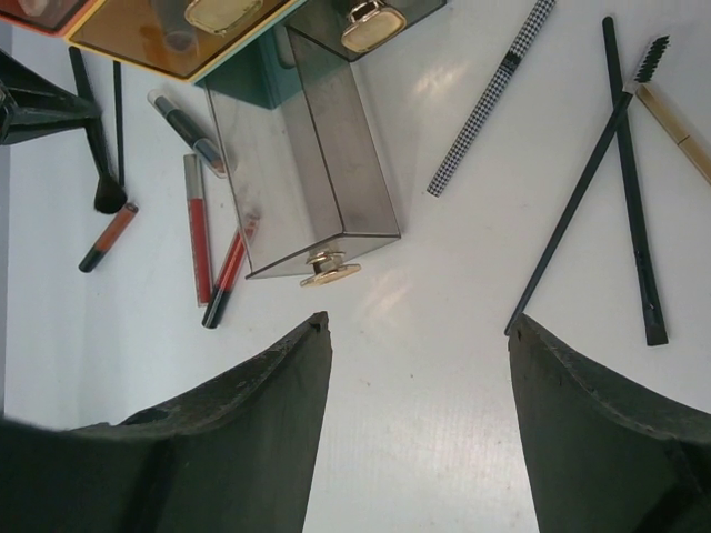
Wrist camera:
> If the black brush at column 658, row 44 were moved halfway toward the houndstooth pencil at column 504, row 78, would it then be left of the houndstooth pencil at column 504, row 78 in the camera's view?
No.
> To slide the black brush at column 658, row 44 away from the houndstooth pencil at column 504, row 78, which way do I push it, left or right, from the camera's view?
Right.
